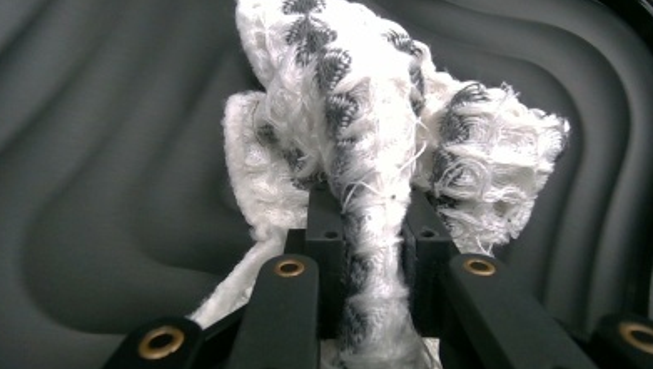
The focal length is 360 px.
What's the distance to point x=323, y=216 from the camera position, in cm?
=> It's 8.7 cm away.
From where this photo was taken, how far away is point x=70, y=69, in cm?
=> The depth is 19.3 cm.
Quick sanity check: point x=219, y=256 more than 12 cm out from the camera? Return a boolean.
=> true
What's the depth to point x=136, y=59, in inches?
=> 7.8 in, roughly.
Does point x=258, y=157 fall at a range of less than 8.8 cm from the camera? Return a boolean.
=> false
